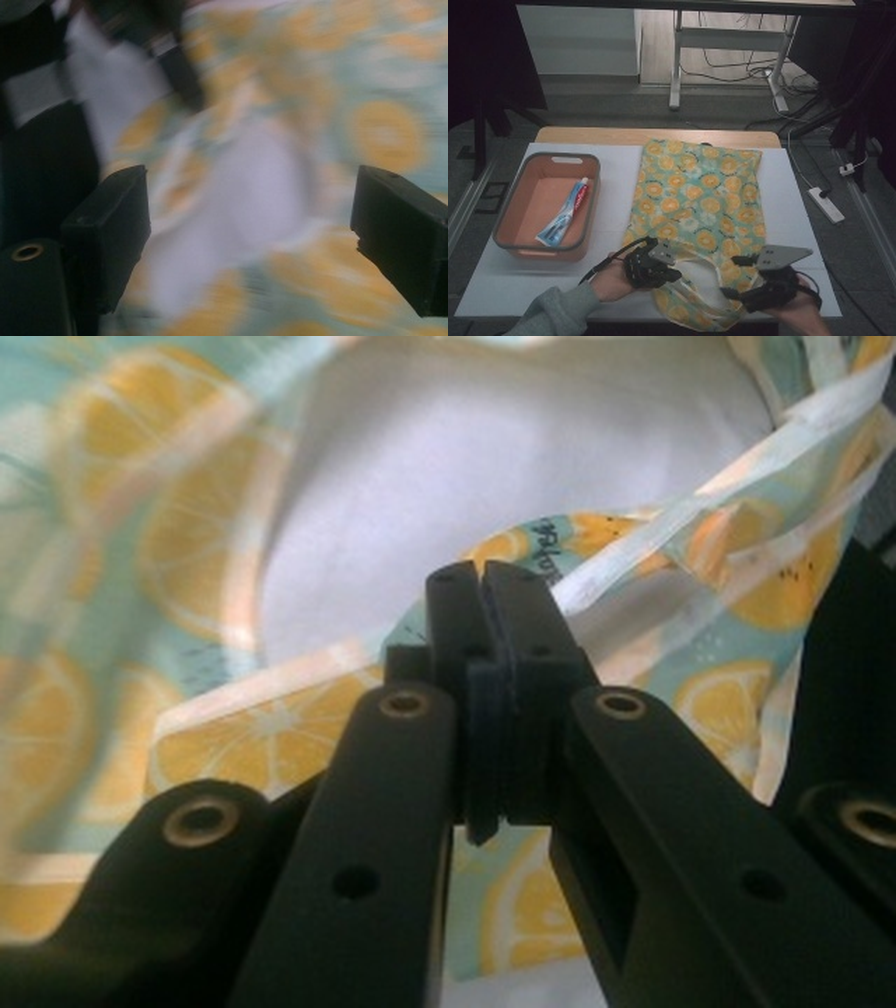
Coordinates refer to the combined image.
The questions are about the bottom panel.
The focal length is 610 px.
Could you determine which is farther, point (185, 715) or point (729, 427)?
point (729, 427)

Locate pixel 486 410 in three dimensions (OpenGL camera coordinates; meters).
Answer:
(0.011, 0.076, -0.175)

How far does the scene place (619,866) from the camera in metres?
0.076

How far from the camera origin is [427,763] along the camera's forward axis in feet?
0.232

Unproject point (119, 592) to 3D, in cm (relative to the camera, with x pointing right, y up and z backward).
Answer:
(-7.5, 1.8, -13.6)

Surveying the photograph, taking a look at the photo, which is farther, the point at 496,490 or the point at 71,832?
the point at 496,490

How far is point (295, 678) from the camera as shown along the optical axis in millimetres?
135

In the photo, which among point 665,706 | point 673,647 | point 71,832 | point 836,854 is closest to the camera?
point 836,854

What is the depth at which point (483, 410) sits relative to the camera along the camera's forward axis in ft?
0.575

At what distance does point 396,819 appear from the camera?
0.202 feet

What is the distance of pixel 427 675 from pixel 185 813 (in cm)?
4.3

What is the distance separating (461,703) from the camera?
0.091 m

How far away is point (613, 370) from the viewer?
7.32 inches

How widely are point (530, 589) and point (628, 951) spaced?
6.3 centimetres

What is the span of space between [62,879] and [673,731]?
11.7 centimetres

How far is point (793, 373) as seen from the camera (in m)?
0.190

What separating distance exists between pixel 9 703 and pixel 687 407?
0.640ft
